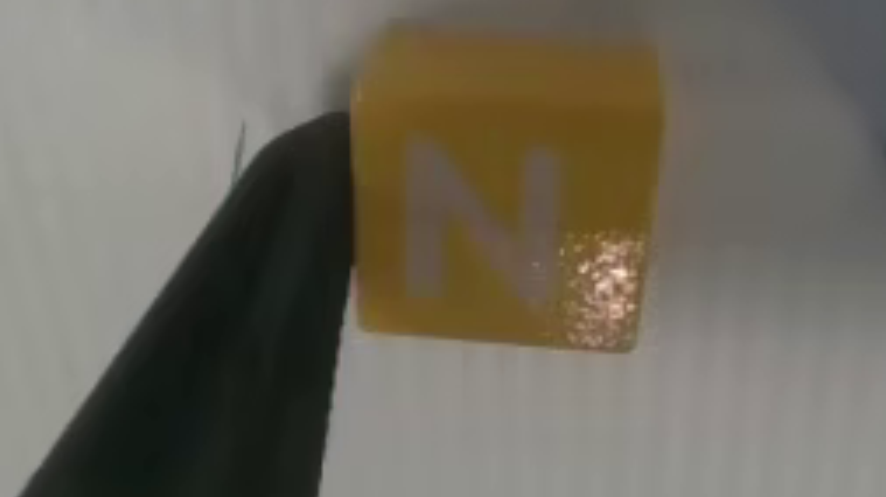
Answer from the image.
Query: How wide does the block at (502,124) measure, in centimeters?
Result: That'd be about 3.2 centimeters.
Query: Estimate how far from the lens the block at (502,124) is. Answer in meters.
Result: It's 0.118 meters away.
